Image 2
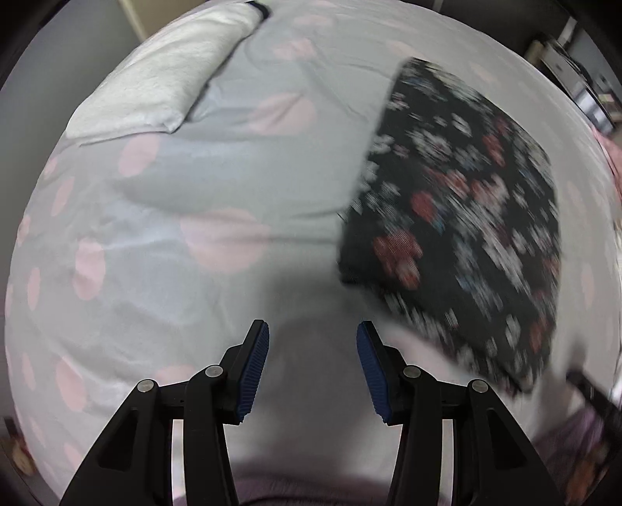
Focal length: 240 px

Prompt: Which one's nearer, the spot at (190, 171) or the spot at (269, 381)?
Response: the spot at (269, 381)

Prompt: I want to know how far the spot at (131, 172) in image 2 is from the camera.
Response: 22.6 cm

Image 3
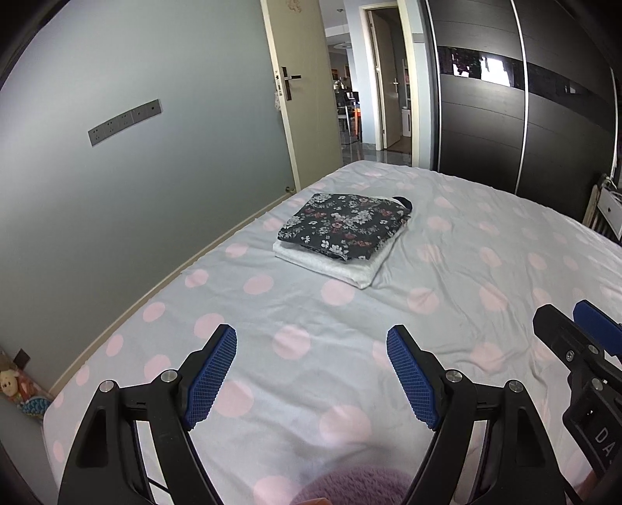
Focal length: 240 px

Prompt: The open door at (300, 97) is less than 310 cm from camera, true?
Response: yep

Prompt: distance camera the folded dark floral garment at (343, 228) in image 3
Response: 55.2 cm

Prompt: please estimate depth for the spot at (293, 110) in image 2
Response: 22.8 cm

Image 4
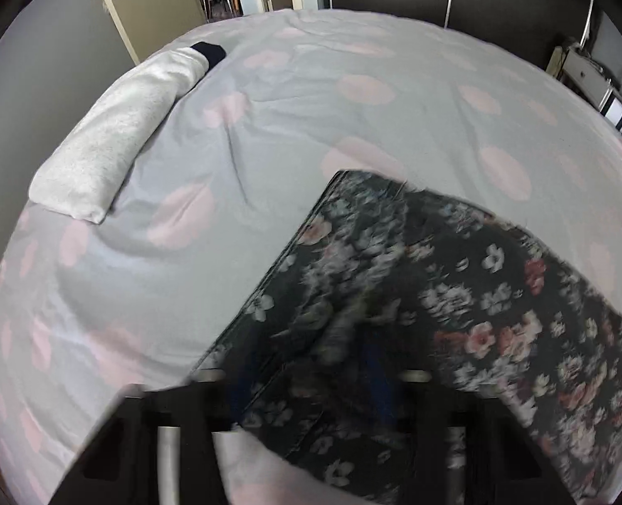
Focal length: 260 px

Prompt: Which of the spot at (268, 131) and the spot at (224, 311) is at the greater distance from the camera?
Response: the spot at (268, 131)

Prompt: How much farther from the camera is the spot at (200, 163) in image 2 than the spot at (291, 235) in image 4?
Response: 3.3 cm

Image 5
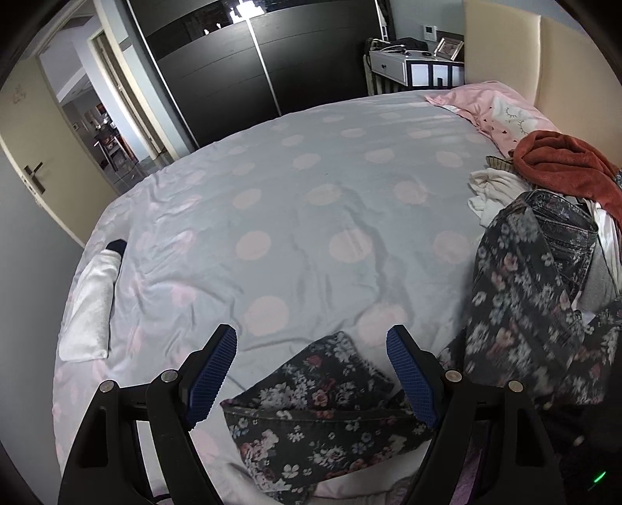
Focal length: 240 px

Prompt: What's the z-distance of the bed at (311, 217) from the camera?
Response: 47.0 cm

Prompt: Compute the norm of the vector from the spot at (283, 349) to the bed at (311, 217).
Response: 25.9 cm

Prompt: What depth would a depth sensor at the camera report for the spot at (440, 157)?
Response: 50.1 cm

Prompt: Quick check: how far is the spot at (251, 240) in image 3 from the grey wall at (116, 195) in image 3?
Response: 96.7 cm

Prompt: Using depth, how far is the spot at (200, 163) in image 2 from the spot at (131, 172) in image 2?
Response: 11.1 cm

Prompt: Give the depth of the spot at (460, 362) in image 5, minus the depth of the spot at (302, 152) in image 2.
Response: 4.4 cm

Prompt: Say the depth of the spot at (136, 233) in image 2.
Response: 20.7 cm

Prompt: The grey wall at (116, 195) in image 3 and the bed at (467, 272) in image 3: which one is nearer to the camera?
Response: the bed

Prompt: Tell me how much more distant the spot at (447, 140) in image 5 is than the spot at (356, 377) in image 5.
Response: 24.7 cm

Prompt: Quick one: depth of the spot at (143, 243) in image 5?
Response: 57.1 cm

